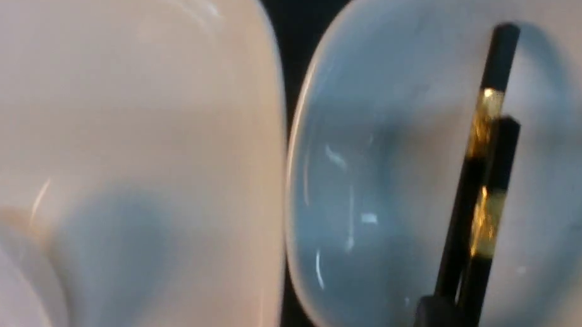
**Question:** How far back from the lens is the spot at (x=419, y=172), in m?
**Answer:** About 0.195 meters

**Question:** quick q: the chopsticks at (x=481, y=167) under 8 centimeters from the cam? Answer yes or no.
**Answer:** No

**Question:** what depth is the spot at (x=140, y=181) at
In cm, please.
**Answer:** About 22.4 centimeters

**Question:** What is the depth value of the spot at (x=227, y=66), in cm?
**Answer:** About 20.7 centimeters

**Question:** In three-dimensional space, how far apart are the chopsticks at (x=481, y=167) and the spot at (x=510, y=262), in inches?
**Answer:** About 1.6 inches

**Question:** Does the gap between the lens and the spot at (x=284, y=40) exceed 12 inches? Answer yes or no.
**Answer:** No

